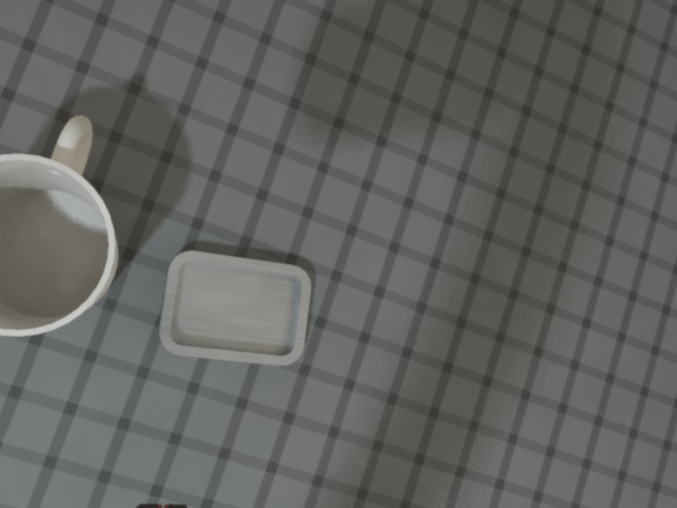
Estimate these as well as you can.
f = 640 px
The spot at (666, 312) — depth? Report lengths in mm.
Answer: 577 millimeters
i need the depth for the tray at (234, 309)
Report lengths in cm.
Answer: 45.4 centimeters
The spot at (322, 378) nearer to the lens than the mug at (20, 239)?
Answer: No
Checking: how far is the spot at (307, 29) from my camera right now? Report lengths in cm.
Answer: 48.3 centimeters
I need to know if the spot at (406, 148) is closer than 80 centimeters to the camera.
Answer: Yes
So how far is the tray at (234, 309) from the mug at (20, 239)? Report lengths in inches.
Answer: 5.9 inches
